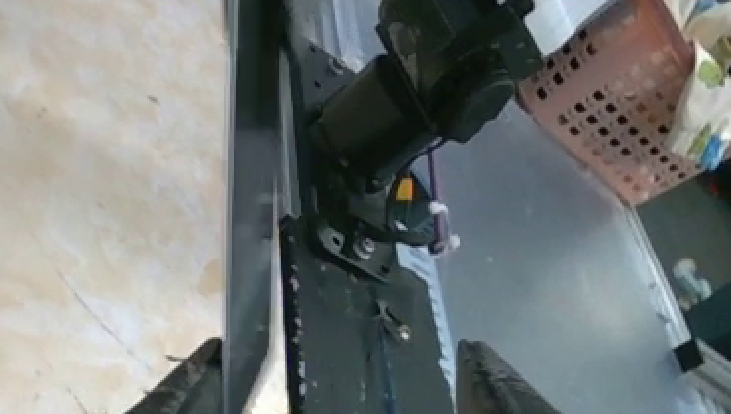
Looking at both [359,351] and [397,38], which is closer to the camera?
[359,351]

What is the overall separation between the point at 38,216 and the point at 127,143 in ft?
0.26

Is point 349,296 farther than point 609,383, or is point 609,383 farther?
point 609,383

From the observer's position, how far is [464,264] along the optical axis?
60.5 cm

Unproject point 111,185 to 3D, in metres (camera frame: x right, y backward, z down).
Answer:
(-0.115, -0.384, -0.010)

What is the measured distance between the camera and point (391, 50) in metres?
0.51

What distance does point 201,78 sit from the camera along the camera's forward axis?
0.49 meters

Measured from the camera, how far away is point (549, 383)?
59.9 centimetres

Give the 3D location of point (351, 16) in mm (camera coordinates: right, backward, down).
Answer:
(-12, -717, -157)

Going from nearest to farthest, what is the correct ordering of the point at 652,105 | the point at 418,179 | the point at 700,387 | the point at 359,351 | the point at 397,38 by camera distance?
1. the point at 359,351
2. the point at 397,38
3. the point at 418,179
4. the point at 700,387
5. the point at 652,105

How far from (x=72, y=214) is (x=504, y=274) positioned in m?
0.38

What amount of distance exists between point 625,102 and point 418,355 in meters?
0.53

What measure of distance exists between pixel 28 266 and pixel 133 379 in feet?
0.19

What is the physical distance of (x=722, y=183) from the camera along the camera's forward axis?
6.06m

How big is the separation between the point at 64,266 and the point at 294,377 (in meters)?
0.12

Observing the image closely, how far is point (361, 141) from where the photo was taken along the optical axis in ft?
1.69

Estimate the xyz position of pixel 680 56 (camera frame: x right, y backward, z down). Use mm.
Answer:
(313, -864, -149)

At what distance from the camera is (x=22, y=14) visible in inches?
15.89

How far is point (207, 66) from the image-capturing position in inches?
19.95

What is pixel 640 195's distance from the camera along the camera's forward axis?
103.0 centimetres

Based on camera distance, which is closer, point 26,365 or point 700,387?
point 26,365

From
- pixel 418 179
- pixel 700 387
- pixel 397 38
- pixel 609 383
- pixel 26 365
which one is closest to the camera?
pixel 26 365

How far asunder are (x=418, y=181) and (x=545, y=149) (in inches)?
13.24
